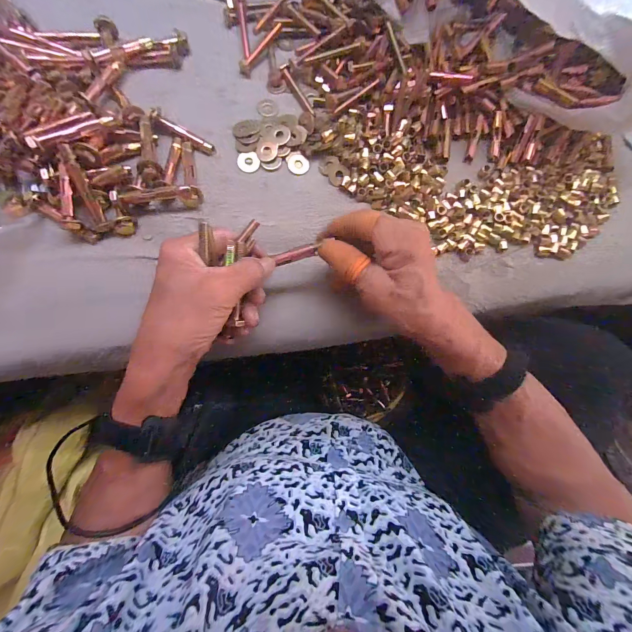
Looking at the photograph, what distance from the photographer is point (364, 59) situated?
312 mm

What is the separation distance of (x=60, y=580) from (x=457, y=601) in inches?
9.74

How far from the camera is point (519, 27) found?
1.059 ft

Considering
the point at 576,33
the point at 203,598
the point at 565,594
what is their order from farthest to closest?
the point at 576,33 > the point at 565,594 > the point at 203,598

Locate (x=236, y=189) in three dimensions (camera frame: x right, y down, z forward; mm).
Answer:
(-76, -120, 294)

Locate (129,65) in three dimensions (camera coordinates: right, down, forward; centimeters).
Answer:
(-17.9, -24.1, 29.7)

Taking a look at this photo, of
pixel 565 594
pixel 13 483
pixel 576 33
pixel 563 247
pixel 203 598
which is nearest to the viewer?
pixel 203 598

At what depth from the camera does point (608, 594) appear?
17.8cm

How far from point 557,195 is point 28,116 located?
0.477 m

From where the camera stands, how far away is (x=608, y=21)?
226mm

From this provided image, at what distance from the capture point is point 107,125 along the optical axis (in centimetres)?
26.0

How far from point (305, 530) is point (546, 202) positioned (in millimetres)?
367

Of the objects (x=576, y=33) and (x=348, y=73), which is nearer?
(x=576, y=33)

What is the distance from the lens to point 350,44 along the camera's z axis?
0.312 metres

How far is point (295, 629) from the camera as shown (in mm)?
155

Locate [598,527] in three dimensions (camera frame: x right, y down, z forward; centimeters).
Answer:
(19.2, 14.4, 20.9)

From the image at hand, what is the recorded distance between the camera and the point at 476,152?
1.052 feet

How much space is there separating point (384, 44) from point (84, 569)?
495 millimetres

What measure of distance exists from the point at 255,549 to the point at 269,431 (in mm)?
137

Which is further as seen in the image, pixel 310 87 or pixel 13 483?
pixel 13 483

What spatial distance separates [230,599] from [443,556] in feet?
0.492

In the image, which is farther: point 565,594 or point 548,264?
point 548,264

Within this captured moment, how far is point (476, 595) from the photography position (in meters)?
0.203
